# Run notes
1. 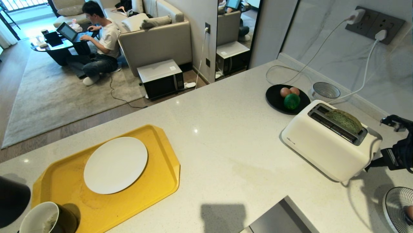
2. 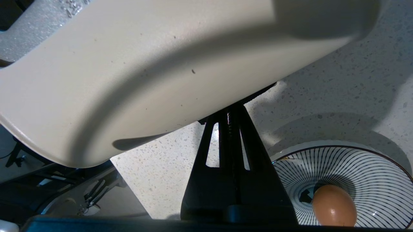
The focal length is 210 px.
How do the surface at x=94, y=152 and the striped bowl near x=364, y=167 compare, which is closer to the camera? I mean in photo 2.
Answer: surface at x=94, y=152
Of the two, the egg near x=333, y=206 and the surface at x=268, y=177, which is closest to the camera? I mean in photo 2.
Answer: surface at x=268, y=177
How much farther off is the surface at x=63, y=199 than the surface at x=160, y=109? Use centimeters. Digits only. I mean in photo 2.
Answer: 46.0
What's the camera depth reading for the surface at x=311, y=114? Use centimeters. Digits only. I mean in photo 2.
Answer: 22.7
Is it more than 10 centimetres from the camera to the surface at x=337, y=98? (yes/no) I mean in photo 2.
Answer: Yes
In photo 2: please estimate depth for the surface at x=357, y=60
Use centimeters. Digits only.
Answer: 19.6
